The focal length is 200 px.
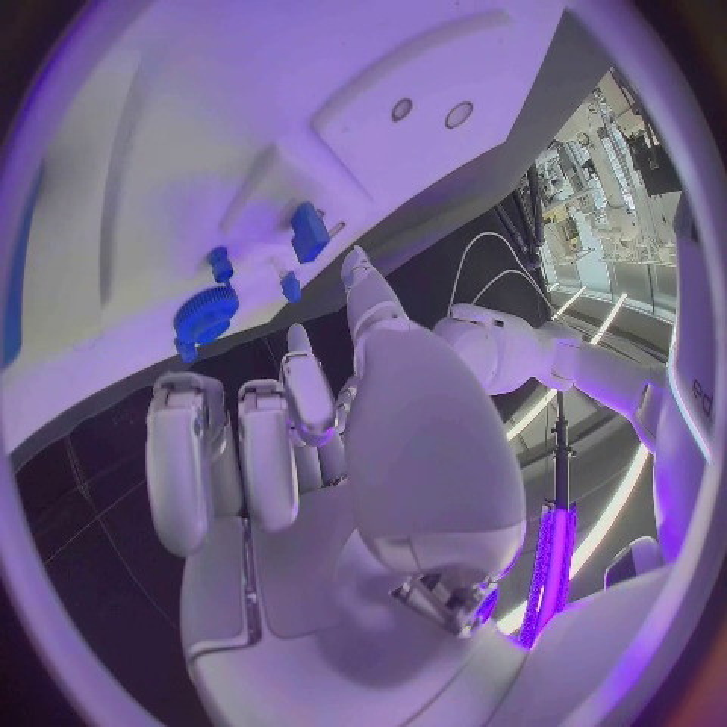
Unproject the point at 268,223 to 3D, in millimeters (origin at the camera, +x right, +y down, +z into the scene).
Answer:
(-54, -69, 108)

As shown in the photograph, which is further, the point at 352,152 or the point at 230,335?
the point at 230,335

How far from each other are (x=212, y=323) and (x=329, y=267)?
17.4 cm

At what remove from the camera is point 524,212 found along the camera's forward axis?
47.7 centimetres

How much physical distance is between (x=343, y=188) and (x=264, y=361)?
2.774 ft

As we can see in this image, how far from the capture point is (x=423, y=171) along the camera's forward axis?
147mm

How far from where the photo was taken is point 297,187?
96 mm

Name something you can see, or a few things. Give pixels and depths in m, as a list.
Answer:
- blue gear (205, 320): 0.139 m
- task board (258, 167): 0.073 m

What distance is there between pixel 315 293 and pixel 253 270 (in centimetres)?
20.6

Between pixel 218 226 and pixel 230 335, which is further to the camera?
pixel 230 335

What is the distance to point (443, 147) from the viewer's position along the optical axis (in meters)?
0.119

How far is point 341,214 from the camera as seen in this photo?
148 mm

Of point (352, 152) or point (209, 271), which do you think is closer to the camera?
point (352, 152)

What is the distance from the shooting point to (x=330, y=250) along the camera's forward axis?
22.0cm

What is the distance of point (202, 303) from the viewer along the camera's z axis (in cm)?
12.9

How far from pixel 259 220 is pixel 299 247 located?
2.8 centimetres

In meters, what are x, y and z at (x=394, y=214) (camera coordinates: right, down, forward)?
(0.045, -0.143, 0.218)

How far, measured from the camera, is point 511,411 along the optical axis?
1.176 metres
